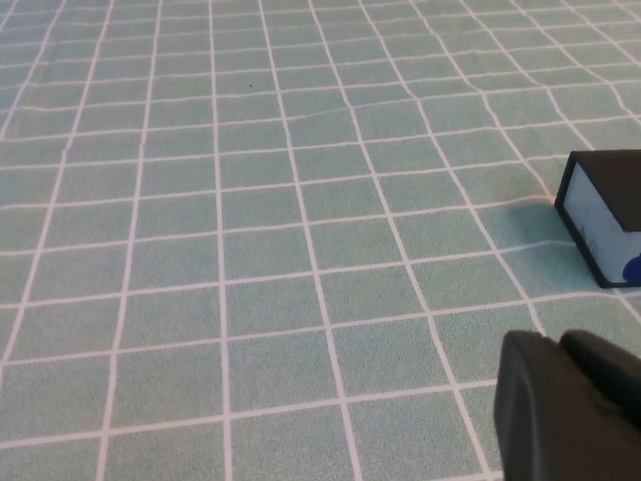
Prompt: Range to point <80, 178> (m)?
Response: 0.379m

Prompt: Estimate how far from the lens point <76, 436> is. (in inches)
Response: 9.6in

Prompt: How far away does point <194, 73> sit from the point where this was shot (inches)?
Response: 19.2in

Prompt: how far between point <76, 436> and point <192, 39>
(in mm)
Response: 391mm

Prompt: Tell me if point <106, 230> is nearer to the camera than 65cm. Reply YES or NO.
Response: YES

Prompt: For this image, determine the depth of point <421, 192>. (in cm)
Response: 36.1cm

